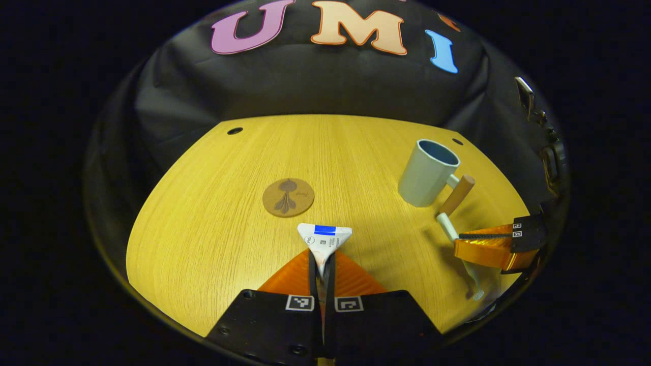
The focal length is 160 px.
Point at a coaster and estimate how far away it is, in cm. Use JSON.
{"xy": [288, 197], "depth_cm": 25.0}
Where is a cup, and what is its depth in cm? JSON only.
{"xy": [426, 173], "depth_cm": 20.1}
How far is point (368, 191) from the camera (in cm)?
26.9
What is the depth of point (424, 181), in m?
0.210
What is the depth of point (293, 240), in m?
0.201
